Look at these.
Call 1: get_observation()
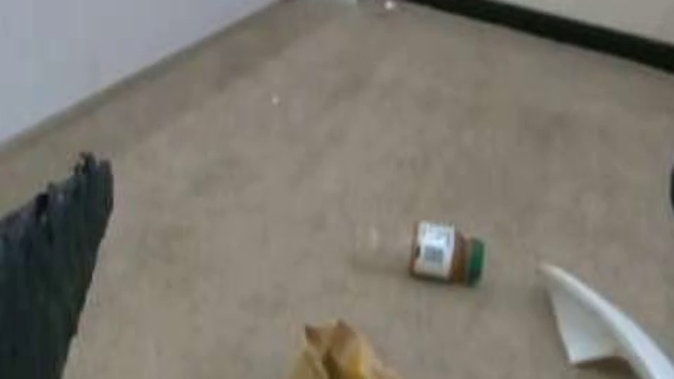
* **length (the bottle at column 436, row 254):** 3.7 in.
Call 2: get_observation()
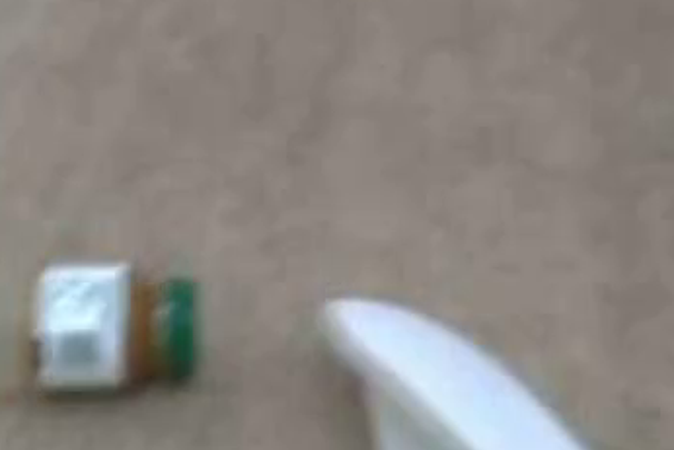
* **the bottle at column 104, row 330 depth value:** 20.0 in.
